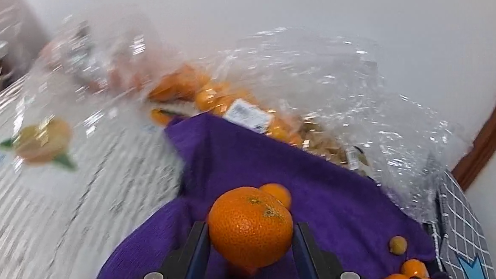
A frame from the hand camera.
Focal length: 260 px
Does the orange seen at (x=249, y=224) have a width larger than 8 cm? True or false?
False

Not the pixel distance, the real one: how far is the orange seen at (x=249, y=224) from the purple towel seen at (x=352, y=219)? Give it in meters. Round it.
approx 0.24 m

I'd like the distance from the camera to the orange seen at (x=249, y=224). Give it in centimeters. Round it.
It's 10 cm away.

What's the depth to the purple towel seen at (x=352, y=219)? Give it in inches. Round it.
12 in or so.

